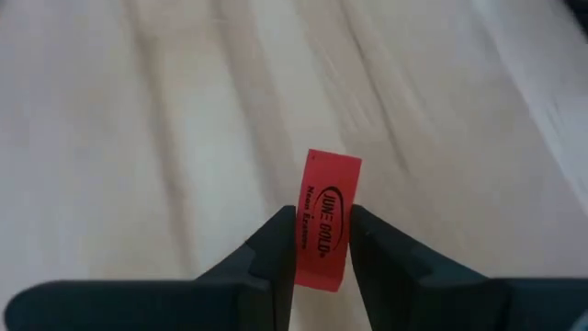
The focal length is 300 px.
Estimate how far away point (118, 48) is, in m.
0.170
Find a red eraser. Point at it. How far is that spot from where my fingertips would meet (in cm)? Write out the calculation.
Where the fingertips would meet: pixel (323, 220), depth ≈ 11.0 cm
Red eraser: pixel (332, 170), depth ≈ 10.5 cm
Forward = object depth - fingertip depth = 10.5 - 11.0 = -0.5 cm
Right of the fingertips ≈ 0.3 cm
Down from the fingertips ≈ -1.8 cm
Distance = √(forward² + right² + down²) = √((-0.5)² + 0.3² + (-1.8)²) = 1.9 cm
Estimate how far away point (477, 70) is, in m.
0.152
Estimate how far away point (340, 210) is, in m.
0.102
